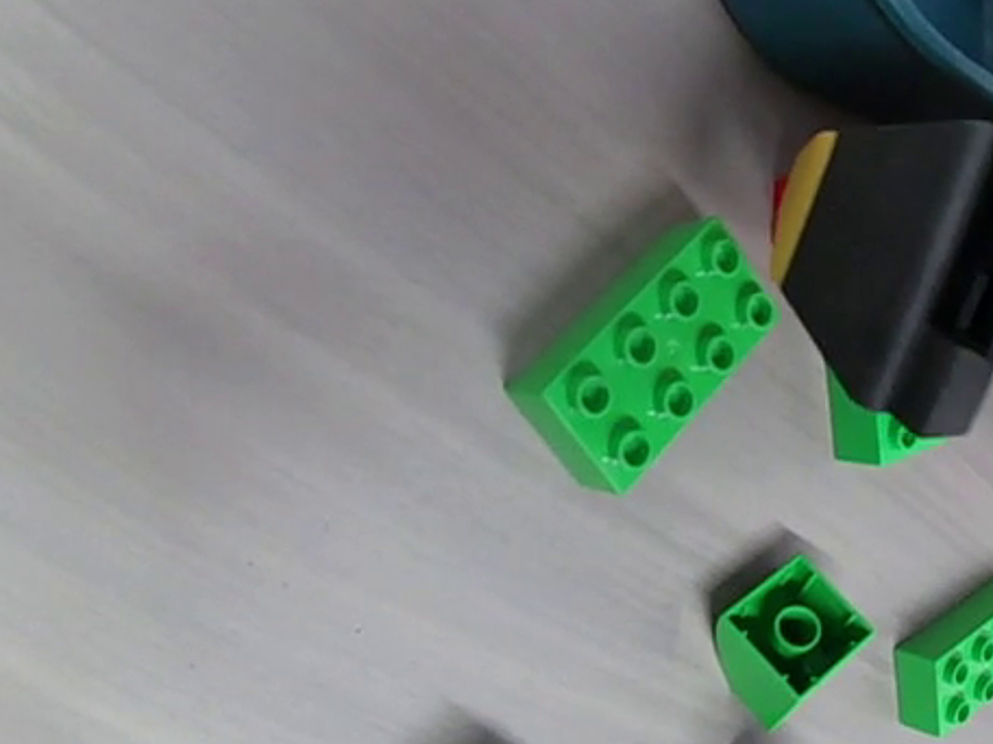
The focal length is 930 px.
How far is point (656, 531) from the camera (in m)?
0.236
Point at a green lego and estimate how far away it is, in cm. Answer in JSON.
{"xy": [623, 381], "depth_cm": 20.7}
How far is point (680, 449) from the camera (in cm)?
23.9
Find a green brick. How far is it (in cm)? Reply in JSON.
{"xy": [957, 666], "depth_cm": 27.5}
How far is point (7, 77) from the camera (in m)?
0.147
